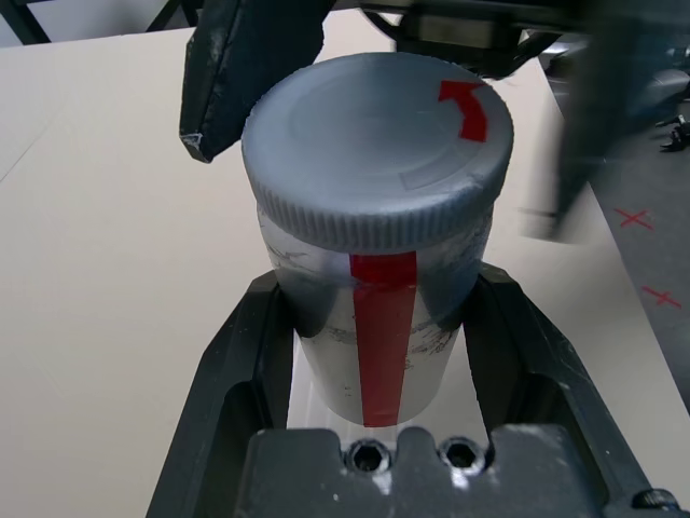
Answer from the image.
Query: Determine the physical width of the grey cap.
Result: around 4.6cm
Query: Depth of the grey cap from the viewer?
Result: around 7.1cm
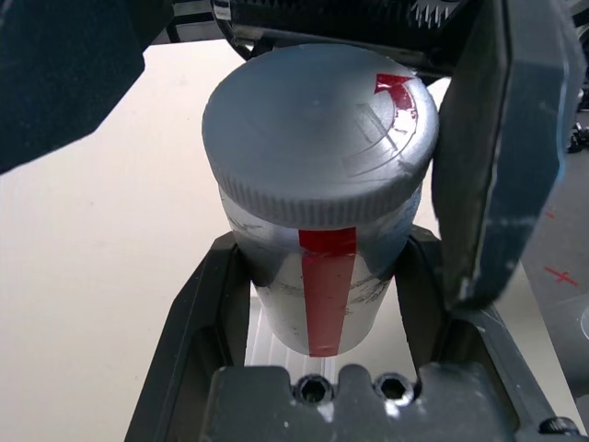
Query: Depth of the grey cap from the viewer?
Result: around 7.8cm
